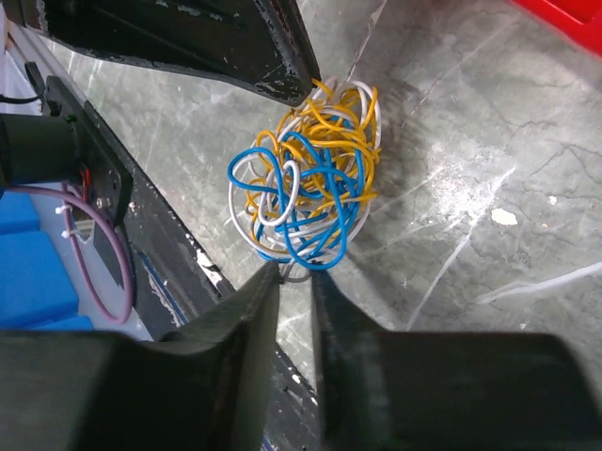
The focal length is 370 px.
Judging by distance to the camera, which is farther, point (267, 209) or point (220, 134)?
point (220, 134)

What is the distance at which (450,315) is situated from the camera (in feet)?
0.47

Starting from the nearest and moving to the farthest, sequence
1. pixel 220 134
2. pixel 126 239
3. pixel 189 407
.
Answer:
pixel 189 407, pixel 220 134, pixel 126 239

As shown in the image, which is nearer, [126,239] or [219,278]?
[219,278]

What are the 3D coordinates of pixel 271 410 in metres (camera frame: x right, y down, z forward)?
(-0.023, 0.115, 0.226)

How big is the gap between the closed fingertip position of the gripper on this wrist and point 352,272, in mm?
35

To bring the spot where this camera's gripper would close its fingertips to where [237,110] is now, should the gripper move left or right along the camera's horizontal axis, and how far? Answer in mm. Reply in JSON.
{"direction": "left", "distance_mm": 35}

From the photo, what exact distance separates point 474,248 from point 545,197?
0.03m

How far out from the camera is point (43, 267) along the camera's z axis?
1.469 ft

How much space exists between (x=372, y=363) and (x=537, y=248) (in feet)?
0.37

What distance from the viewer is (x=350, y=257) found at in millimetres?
172

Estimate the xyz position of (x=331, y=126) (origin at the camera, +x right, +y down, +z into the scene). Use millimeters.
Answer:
(8, -34, 128)

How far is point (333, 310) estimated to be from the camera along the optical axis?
0.302 ft

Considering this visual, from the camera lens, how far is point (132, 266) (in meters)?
0.32

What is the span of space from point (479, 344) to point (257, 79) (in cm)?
11.4

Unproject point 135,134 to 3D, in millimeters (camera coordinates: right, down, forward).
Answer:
(-140, -72, 298)

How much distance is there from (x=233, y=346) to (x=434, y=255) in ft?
0.33

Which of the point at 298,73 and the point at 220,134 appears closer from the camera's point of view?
the point at 298,73

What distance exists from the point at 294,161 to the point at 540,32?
0.09m

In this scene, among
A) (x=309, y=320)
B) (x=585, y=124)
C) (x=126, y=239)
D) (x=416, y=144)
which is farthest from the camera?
(x=126, y=239)

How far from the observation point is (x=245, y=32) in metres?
0.11

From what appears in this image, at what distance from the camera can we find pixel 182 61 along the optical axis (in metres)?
0.12

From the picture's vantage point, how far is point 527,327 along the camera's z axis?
125mm

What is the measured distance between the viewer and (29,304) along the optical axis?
40.6 centimetres

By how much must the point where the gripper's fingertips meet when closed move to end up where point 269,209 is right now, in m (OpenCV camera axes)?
(-0.011, -0.024, 0.004)

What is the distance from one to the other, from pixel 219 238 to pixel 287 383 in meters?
0.10

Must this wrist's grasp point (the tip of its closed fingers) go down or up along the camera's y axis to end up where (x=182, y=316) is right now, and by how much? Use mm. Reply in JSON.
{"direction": "down", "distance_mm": 52}
